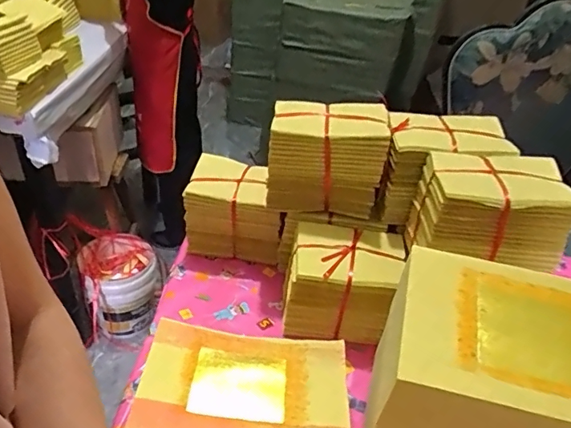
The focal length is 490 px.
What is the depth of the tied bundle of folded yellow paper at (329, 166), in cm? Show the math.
Edges: (268, 159), (386, 159)
Actual size ≈ 18.2 cm
Apparent size = 386 - 268 = 118 px
Distance from the camera = focal length × actual size / apparent size = 490 × 18.2 / 118 = 75.6 cm
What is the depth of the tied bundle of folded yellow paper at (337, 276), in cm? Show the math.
Edges: (284, 282), (399, 281)
Actual size ≈ 17.4 cm
Apparent size = √((399 - 284)² + (282 - 281)²) = 115 px
Distance from the camera = focal length × actual size / apparent size = 490 × 17.4 / 115 = 74.1 cm
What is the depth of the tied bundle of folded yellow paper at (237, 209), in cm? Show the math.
Edges: (224, 156), (224, 257)
Actual size ≈ 18.0 cm
Apparent size = 257 - 156 = 101 px
Distance from the camera = focal length × actual size / apparent size = 490 × 18.0 / 101 = 87.3 cm
